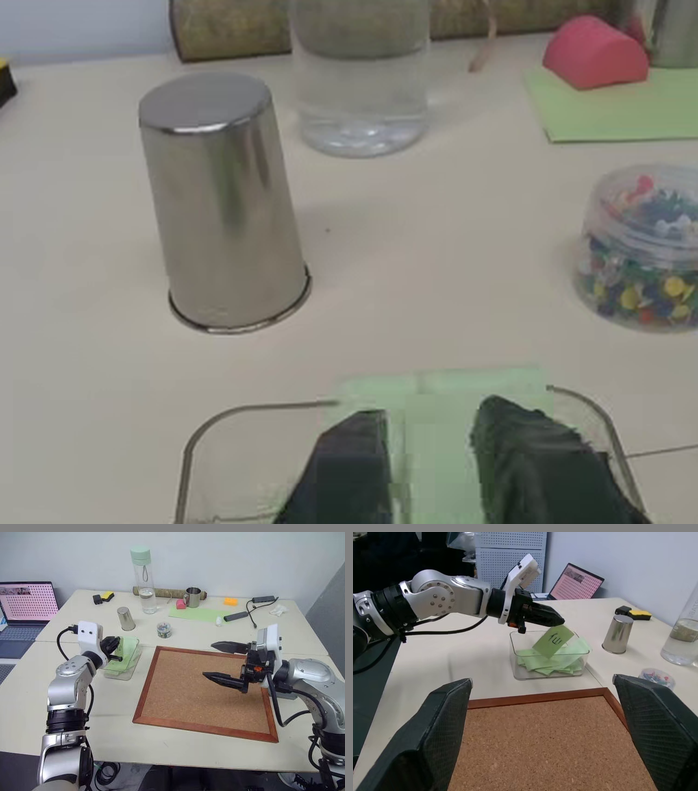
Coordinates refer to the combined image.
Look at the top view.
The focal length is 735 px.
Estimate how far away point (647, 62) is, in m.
0.464
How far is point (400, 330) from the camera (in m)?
0.298
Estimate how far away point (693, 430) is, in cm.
24.8
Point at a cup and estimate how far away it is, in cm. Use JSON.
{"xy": [221, 197], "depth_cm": 26.7}
